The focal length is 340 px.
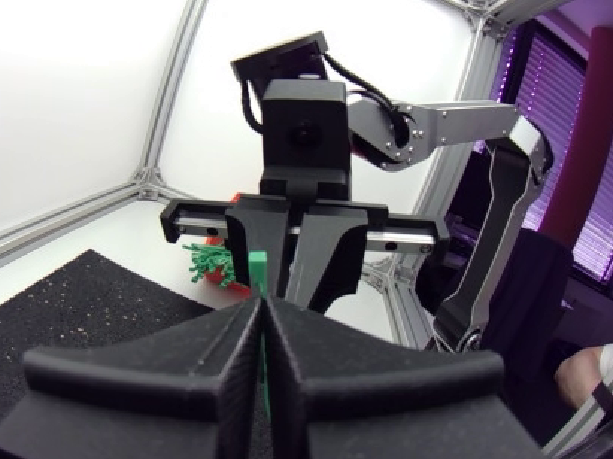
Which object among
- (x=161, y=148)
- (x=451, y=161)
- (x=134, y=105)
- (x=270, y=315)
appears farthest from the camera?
(x=161, y=148)

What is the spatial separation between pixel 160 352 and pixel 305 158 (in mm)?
145

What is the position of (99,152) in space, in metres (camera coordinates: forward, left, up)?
(0.618, 0.445, 0.165)

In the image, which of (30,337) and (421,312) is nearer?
(30,337)

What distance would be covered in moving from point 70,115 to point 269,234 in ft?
1.847

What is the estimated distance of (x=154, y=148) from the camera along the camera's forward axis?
0.804 meters

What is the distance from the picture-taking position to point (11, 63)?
291mm

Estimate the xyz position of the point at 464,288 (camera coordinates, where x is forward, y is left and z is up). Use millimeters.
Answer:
(428, -220, -82)

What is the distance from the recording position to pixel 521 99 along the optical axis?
2.248 metres

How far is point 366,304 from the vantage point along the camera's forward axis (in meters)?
0.746

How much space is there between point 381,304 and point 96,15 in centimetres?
84.4

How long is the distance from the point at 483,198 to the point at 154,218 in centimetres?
174.2

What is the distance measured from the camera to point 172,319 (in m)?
0.448

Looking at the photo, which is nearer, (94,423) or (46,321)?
(94,423)

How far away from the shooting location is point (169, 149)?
2.725ft

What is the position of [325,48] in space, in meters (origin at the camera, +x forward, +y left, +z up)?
(0.203, -0.016, 0.120)

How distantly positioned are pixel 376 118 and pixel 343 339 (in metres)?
0.224

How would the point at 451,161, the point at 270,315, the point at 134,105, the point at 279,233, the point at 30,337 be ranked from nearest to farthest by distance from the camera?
the point at 270,315
the point at 279,233
the point at 30,337
the point at 134,105
the point at 451,161

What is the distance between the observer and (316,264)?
5.64 inches

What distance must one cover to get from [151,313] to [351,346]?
0.457 m

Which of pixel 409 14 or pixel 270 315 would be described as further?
pixel 409 14

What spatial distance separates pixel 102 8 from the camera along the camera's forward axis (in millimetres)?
420

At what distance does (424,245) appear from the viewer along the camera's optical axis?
178 millimetres
